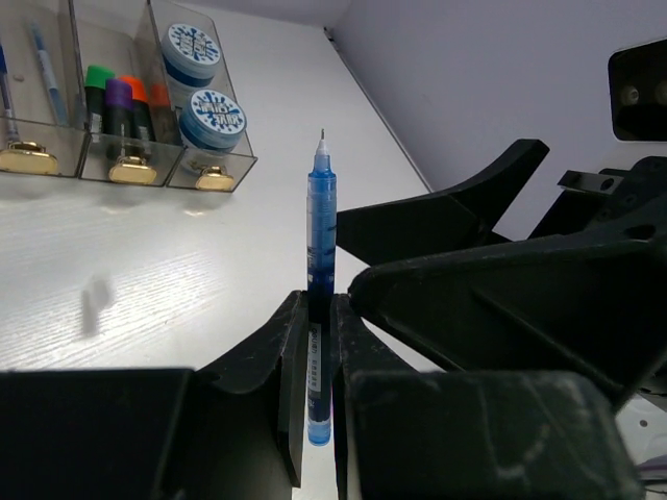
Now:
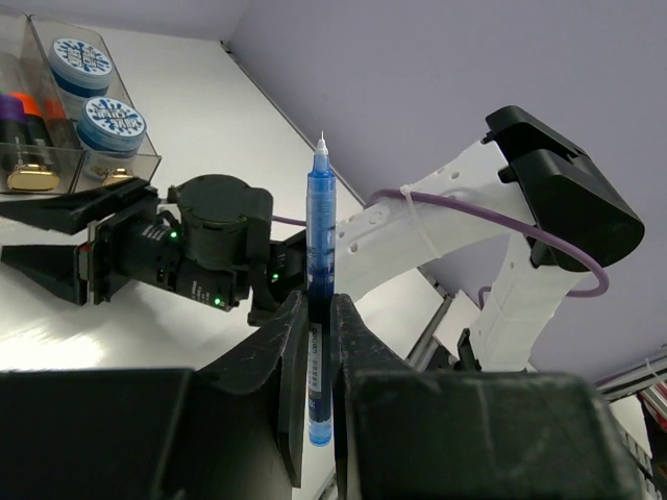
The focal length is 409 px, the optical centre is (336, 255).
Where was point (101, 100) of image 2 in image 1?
[206, 93]
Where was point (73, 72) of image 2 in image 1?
[183, 60]
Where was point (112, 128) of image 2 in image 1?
[213, 124]
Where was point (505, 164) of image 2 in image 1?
out of view
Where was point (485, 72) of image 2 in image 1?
hidden
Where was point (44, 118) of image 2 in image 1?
[149, 104]
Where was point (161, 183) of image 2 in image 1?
[251, 181]
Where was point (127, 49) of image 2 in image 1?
[234, 33]
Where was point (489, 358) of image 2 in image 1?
hidden
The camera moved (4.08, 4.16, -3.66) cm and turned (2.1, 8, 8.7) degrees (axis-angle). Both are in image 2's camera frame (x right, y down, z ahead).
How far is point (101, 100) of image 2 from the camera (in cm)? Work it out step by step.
In image 1: (206, 93)
Lens distortion: small
Without the rotation = (206, 93) rotated by (-2.1, -8, -8.7) degrees = (119, 128)
Disparity in y = 128 − 100 = 28 px
Pixels from centre = 128 − 255 = -127 px
Depth = (focal length × move down − pixels from centre × move ahead) ÷ disparity = (409 × 4.16 − (-127) × (-3.66)) ÷ 28 = (1701.44 − 464.82) ÷ 28 = 1236.62 ÷ 28 = 44.2 cm
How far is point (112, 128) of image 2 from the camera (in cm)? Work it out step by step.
In image 1: (213, 124)
Lens distortion: small
Without the rotation = (213, 124) rotated by (-2.1, -8, -8.7) degrees = (131, 159)
Disparity in y = 159 − 128 = 31 px
Pixels from centre = 159 − 255 = -96 px
Depth = (focal length × move down − pixels from centre × move ahead) ÷ disparity = (409 × 4.16 − (-96) × (-3.66)) ÷ 31 = (1701.44 − 351.36) ÷ 31 = 1350.08 ÷ 31 = 43.6 cm
